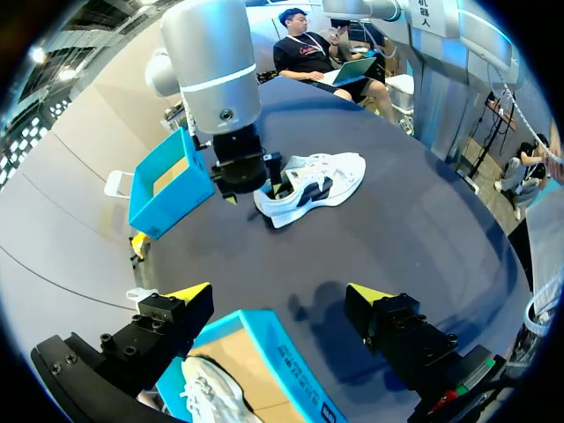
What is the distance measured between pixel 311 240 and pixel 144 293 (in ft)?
5.273

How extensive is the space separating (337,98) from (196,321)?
2.824 feet

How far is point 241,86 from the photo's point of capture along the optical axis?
0.567 ft

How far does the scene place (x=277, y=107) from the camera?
29.16 inches

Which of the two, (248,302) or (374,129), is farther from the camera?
(374,129)

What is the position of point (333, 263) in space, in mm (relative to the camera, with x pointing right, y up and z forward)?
(114, -103, 379)

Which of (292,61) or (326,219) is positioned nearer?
(326,219)

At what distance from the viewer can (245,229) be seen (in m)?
0.486

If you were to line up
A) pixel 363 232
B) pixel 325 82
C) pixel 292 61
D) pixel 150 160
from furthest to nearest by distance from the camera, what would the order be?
1. pixel 292 61
2. pixel 325 82
3. pixel 150 160
4. pixel 363 232

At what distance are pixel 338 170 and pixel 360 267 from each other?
22.1 centimetres

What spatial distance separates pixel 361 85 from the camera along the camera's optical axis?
109.7cm

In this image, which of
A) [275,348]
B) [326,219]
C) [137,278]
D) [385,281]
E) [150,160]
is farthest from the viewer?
[137,278]

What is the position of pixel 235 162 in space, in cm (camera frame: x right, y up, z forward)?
(-6.7, 8.0, 26.9)

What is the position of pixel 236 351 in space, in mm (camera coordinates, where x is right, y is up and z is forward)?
(-99, -308, 334)

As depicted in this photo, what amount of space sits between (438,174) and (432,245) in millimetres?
223

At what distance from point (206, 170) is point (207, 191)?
12.8 cm

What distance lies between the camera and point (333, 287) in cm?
35.6

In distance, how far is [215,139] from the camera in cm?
24.3

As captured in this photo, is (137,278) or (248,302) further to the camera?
(137,278)

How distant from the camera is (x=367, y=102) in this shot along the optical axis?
1534 mm

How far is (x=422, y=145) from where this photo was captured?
1.439 feet

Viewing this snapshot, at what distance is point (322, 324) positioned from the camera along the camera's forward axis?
325 millimetres

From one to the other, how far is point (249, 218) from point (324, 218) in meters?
0.198
